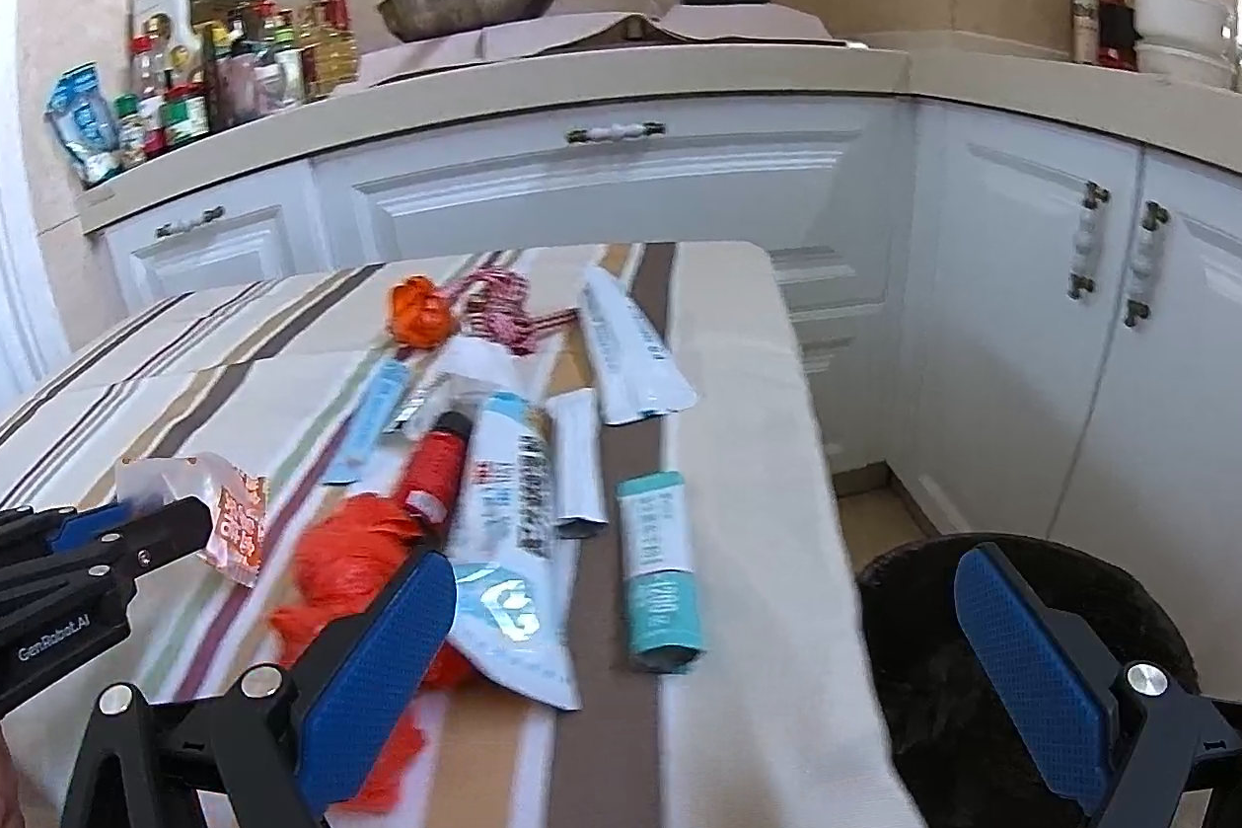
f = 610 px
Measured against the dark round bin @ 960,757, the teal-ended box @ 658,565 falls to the left in the image.
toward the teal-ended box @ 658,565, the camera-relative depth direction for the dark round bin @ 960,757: closer
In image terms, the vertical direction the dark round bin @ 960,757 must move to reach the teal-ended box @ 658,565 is up.
